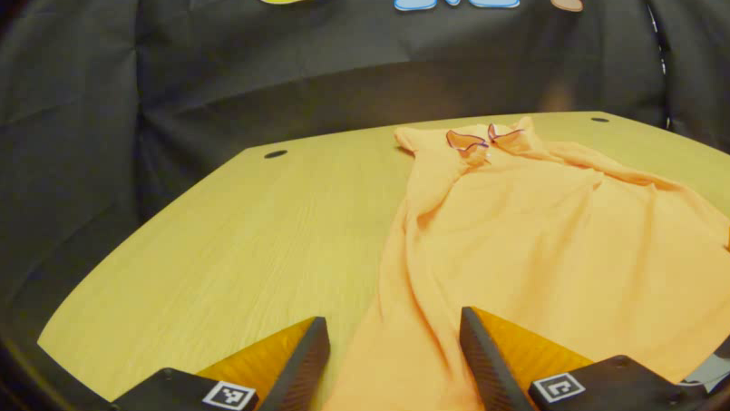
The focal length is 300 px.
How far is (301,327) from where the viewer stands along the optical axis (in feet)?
0.43

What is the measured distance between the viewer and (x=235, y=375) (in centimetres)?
8.4

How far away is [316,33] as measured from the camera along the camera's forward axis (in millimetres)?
706

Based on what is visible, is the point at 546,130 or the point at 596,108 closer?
the point at 546,130

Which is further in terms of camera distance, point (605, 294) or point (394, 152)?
point (394, 152)

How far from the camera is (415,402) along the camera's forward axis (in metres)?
0.12

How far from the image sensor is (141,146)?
2.773ft

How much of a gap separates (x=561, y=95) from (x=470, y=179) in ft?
2.26

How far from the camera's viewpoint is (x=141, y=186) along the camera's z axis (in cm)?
89.9

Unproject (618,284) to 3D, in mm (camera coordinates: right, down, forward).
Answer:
(189, 73, 149)

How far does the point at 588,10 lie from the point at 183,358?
128.1cm

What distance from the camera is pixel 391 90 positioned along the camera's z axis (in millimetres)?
766

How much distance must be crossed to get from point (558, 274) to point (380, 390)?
155 millimetres

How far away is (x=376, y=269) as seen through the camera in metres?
0.24

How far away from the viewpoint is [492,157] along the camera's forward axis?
424mm

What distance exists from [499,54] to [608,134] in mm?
418

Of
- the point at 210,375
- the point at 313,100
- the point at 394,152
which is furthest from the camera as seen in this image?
the point at 313,100

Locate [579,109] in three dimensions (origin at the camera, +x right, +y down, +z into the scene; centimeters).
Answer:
(70.7, -35.7, 72.0)

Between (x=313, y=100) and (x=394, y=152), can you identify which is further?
(x=313, y=100)

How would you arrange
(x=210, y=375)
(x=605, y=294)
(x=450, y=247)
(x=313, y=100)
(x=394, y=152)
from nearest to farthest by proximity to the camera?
(x=210, y=375) < (x=605, y=294) < (x=450, y=247) < (x=394, y=152) < (x=313, y=100)

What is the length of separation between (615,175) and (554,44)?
0.67m

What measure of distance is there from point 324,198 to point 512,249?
0.26 m

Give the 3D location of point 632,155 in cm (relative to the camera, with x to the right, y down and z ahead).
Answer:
(47.7, -9.5, 34.6)
